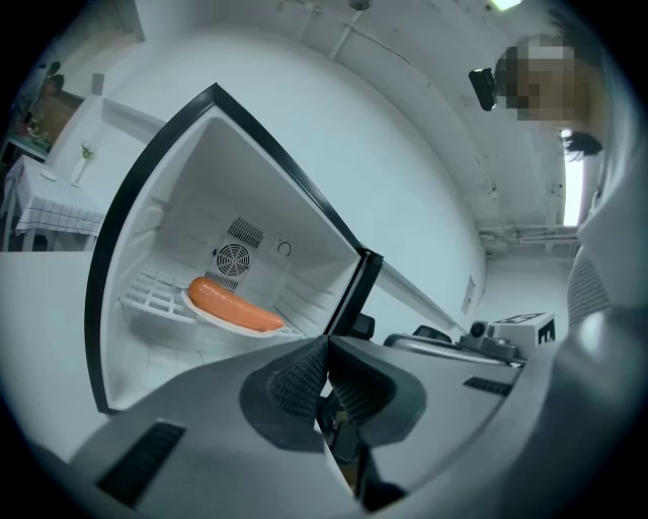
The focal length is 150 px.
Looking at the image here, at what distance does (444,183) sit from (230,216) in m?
2.34

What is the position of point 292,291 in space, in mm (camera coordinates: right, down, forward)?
(-95, 92, 442)

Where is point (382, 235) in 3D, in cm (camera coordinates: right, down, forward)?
(44.5, -19.1, 112.5)

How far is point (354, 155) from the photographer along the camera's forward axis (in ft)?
3.36

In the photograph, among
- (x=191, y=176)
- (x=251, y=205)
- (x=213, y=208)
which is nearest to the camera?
(x=191, y=176)

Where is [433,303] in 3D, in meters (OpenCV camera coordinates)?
(1.259, 0.497, 1.507)

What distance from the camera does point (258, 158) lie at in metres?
0.16

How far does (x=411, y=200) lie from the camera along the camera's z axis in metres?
1.26

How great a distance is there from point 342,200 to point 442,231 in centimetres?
135.7

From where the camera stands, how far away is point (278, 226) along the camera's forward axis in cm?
40.5

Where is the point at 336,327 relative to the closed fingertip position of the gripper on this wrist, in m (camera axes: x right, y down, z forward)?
(0.022, 0.110, 0.241)

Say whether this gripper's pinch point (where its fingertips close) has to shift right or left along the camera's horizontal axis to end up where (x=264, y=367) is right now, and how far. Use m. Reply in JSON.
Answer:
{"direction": "left", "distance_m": 0.037}

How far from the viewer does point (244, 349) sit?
40.2 cm

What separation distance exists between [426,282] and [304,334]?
4.939 ft

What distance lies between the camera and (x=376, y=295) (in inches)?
49.69

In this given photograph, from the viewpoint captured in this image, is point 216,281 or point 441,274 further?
point 441,274

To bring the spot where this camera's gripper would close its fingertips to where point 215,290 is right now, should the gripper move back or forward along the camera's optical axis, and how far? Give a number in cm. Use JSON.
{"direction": "forward", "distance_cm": 10.4}

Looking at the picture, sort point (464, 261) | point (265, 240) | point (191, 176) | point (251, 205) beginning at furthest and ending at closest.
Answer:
point (464, 261), point (265, 240), point (251, 205), point (191, 176)

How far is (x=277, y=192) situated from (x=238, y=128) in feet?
0.35

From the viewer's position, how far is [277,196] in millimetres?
237

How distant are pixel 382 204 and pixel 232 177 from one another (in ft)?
3.71

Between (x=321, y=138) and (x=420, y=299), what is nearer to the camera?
(x=321, y=138)

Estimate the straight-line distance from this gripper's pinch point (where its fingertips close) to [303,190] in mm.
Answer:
186

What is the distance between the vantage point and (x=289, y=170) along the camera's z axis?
182mm

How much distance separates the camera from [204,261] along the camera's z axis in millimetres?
304

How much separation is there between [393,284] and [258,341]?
123.6 centimetres

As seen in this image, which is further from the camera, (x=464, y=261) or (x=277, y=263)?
(x=464, y=261)
